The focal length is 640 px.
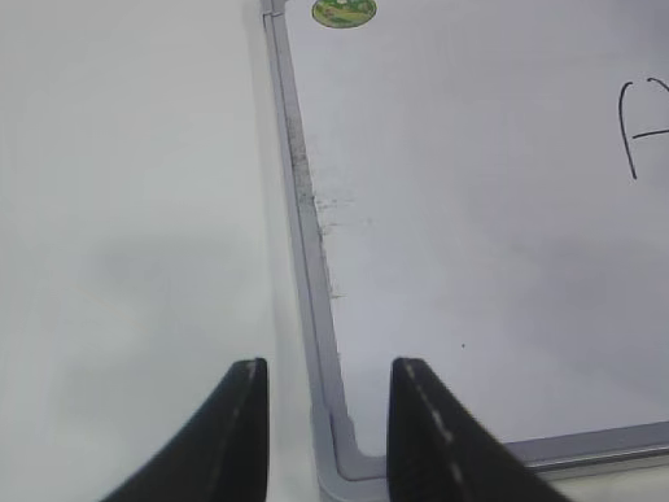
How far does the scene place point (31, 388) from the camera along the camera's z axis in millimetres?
365

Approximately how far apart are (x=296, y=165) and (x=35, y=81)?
253mm

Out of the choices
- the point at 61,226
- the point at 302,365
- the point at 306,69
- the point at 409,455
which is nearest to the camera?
the point at 409,455

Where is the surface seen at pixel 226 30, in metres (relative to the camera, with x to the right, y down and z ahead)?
(-0.097, -0.197, 0.566)

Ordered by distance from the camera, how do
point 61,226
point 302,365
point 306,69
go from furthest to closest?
point 306,69
point 61,226
point 302,365

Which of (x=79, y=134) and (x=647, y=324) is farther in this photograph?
(x=79, y=134)

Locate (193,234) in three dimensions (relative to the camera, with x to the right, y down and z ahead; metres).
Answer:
(-0.095, -0.011, 0.428)

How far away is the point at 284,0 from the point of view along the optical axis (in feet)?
1.900

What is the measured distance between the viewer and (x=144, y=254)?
0.419m

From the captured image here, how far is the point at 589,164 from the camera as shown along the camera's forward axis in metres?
0.445

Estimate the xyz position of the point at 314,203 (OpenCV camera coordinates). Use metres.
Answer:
(-0.014, -0.033, 0.436)

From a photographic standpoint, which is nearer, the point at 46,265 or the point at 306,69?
the point at 46,265

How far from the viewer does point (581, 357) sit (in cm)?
35.8

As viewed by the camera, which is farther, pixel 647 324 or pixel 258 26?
pixel 258 26

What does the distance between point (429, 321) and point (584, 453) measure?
0.103 meters

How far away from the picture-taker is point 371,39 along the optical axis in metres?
0.541

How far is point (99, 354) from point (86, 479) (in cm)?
7.2

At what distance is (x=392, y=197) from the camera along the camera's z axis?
1.426ft

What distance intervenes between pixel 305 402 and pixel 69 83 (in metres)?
0.354

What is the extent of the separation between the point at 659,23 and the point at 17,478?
22.17 inches

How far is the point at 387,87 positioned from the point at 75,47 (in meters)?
0.282

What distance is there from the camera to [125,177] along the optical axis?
1.520ft

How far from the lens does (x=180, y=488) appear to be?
0.076 meters
